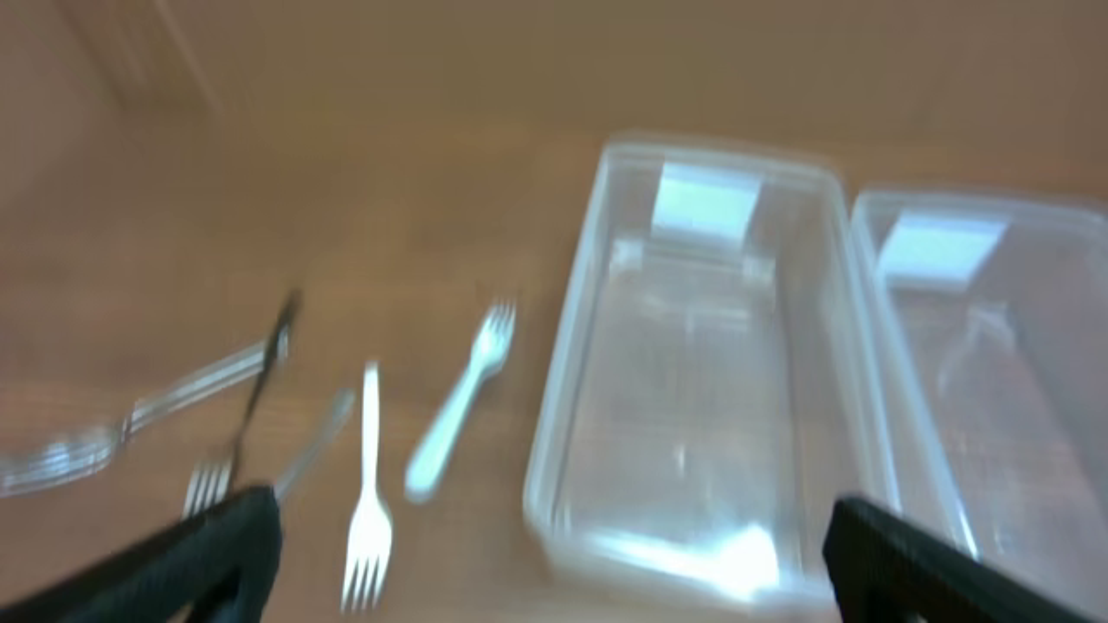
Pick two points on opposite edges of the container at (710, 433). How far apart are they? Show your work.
True size ≈ 24.4 cm
Edge pixels: (555, 342), (875, 409)
Apparent size = sqrt((875 - 555)^2 + (409 - 342)^2) = 327 px
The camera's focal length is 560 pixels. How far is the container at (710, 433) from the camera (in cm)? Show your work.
Depth = focal length * true size / apparent size = 560 * 24.4 / 327 = 41.8 cm
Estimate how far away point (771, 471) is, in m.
0.389
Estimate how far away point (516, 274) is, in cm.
50.1
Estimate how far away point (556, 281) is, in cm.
49.6
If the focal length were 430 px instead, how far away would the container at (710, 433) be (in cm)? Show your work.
Depth = focal length * true size / apparent size = 430 * 24.4 / 327 = 32.1 cm
